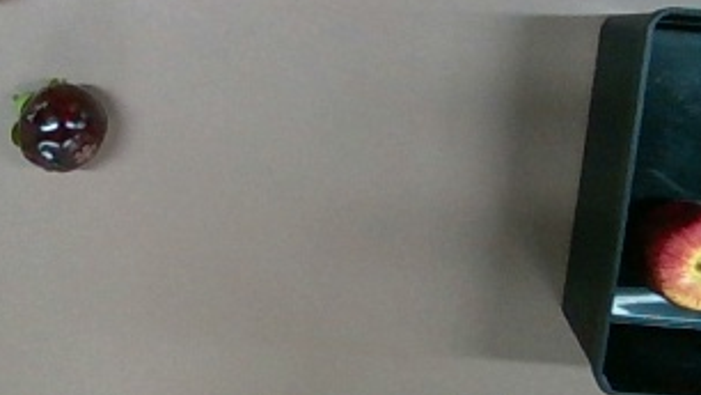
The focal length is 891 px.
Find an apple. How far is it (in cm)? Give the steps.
Location: (699, 255)
Opposite edges: (697, 205), (697, 310)
Size in the image = 310 − 205 = 105 px
Actual size ≈ 6.8 cm
Distance from the camera = focal length × actual size ÷ size in the image = 891 × 6.8 ÷ 105 = 57.7 cm
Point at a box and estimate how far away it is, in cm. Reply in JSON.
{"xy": [603, 214], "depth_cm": 56.6}
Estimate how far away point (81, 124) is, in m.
0.59
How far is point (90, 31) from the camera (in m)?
0.63
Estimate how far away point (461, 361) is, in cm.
65.8
